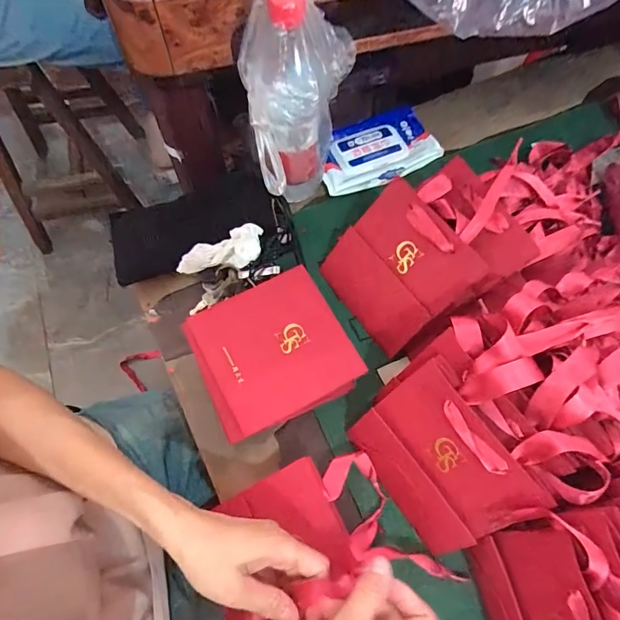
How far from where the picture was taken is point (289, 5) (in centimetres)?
36.0

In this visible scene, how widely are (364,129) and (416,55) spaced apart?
11.2cm

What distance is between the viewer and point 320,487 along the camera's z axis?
36.3 centimetres

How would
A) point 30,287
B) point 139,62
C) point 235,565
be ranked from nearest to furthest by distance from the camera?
point 235,565
point 139,62
point 30,287

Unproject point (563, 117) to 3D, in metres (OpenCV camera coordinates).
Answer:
(0.354, -0.264, 0.610)

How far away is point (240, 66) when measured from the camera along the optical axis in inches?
16.61

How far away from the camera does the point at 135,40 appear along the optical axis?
0.39m

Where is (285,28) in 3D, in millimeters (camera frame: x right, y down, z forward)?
(-21, -232, 373)

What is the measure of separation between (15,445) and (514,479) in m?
0.39

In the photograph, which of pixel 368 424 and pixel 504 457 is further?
pixel 368 424

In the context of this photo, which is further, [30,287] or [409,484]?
[30,287]

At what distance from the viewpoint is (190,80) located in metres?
0.44

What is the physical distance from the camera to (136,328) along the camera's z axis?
981 millimetres

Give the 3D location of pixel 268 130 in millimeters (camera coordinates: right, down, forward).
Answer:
(-40, -171, 419)

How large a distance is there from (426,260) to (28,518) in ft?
1.34

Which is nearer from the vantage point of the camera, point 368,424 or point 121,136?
point 368,424

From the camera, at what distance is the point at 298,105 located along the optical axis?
41.0cm

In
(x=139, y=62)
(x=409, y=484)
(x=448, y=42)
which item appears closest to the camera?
(x=409, y=484)

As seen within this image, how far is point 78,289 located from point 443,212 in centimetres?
94.5

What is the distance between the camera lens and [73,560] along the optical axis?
12.37 inches

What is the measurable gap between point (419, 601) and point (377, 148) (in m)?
0.51

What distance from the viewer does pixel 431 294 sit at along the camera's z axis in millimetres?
434

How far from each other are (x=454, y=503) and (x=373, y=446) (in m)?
0.09
